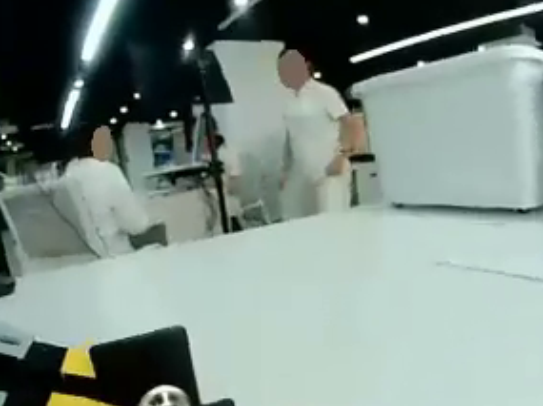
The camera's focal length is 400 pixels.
What is the distance between the surface at x=361, y=33 and the knob seen at x=164, y=401, measured point to point?
A: 9205 mm
B: 5736 mm
B
hey which is further back, the knob seen at x=164, y=401 or the surface at x=477, y=61
A: the knob seen at x=164, y=401
B: the surface at x=477, y=61
B
how far away is the surface at x=435, y=105 from the camera in this shot
A: 400 mm
B: 688 mm
B
Is the surface at x=475, y=147 nearer the camera than the surface at x=176, y=73, or is it the reverse?
A: the surface at x=176, y=73
B: the surface at x=475, y=147
B
